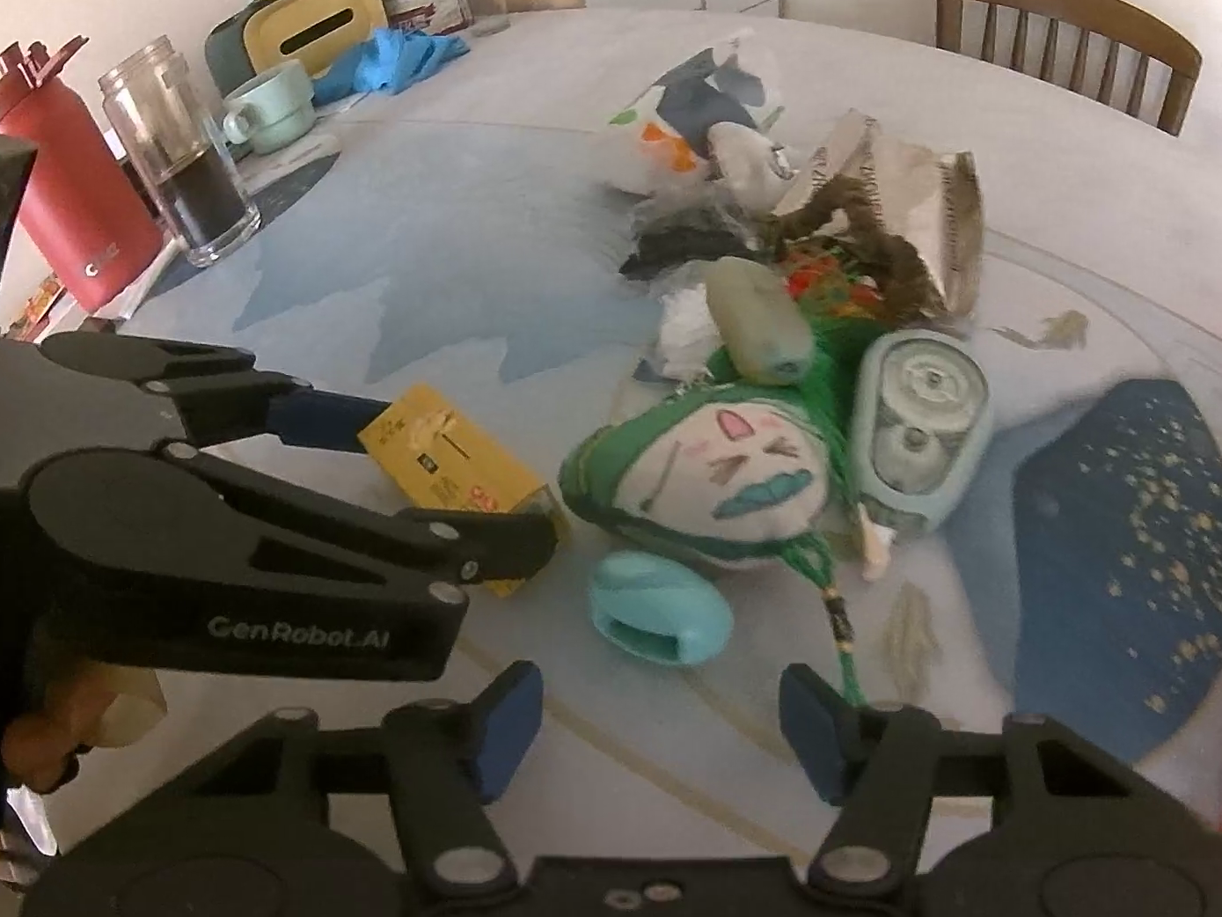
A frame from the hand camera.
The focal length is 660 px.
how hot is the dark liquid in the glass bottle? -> Can't tell its temperature from a photo.
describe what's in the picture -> Black gripper arms, one holding a yellow box, reach over a table with a pile of wrappers, a plush face, a correction tape dispenser and other small items, with bottles and a mug at the back left.
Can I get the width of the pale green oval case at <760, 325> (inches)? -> It measures about 1.0 inches.
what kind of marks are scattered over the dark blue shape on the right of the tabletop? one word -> Speckles
